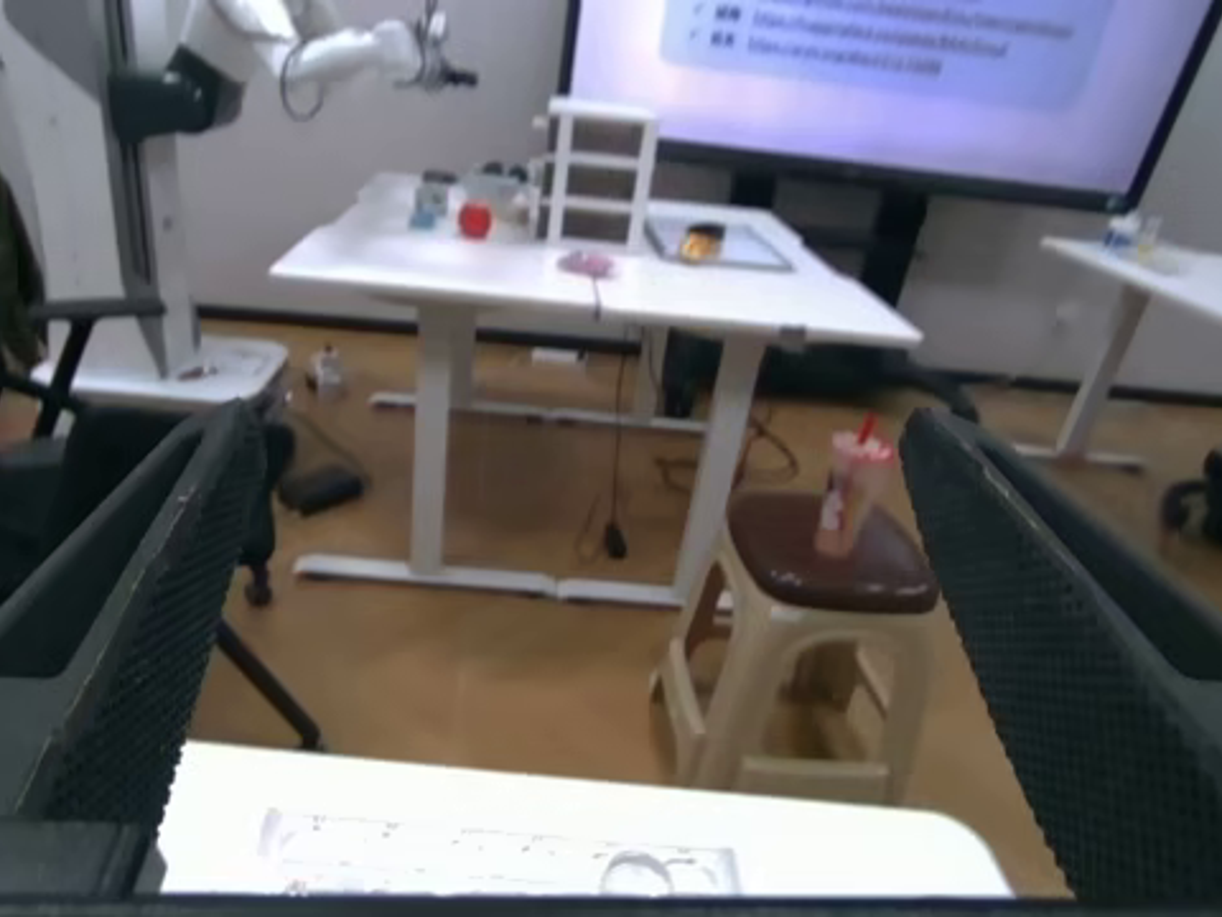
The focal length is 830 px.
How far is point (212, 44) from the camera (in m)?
1.745
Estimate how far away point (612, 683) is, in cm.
164.7
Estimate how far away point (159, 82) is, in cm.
175.2
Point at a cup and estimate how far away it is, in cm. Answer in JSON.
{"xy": [864, 459], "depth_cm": 117.3}
